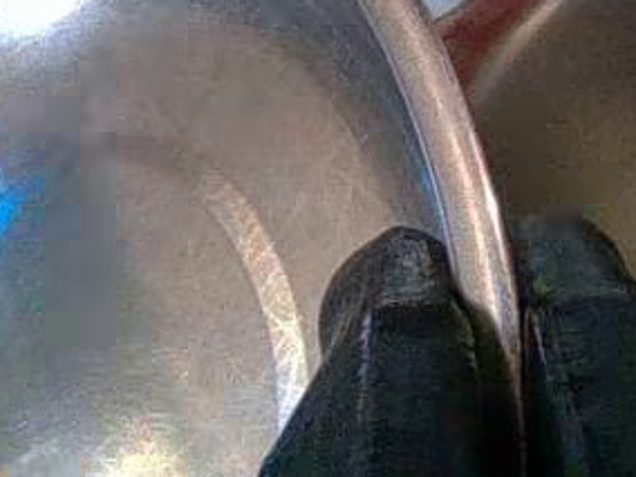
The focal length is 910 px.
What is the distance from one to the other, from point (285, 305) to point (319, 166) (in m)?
0.020

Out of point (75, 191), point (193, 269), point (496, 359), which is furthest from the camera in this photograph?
point (75, 191)

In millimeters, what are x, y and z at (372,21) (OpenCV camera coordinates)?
(5, -21, 87)

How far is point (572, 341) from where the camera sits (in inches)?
2.78

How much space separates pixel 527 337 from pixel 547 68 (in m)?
0.224

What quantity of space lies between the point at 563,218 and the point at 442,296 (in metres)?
0.018

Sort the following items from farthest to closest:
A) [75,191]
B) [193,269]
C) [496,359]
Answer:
[75,191] → [193,269] → [496,359]

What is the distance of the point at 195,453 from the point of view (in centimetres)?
13.8

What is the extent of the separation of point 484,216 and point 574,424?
0.071 ft

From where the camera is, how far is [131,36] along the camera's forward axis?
152mm

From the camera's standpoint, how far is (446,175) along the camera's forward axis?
3.20 inches

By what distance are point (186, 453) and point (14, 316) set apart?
0.051 m

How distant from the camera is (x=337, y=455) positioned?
6.5 cm

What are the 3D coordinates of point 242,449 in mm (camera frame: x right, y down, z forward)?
(-11, 30, 132)

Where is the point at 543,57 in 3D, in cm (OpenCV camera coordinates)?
(7.2, -5.8, 28.3)

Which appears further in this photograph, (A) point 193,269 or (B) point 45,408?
(B) point 45,408

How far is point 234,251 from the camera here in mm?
137

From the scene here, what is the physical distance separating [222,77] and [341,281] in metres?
0.059

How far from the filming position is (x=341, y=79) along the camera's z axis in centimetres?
12.1

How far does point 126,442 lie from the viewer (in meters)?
0.149

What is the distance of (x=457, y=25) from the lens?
0.969ft

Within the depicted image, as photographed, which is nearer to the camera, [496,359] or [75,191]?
[496,359]
